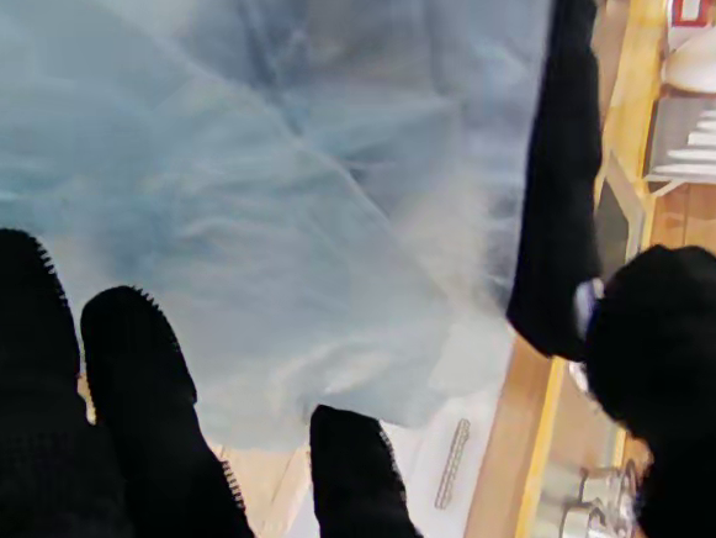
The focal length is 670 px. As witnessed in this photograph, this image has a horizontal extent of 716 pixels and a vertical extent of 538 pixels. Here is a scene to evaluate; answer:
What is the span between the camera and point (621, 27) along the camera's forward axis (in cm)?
98.3

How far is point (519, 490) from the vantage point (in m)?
0.510

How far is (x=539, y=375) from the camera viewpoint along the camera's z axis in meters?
0.582

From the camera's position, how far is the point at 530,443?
0.536 m

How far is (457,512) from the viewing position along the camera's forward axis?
503mm

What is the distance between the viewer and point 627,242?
685 mm

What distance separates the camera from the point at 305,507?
498 millimetres
